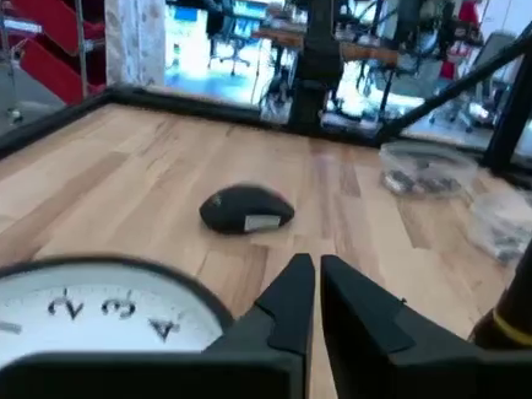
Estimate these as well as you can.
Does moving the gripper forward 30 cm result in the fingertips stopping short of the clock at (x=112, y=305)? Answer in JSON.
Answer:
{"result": false}
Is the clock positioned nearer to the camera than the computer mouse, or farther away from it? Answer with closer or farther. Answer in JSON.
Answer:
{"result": "closer"}
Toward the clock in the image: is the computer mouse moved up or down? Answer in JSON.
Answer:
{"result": "down"}
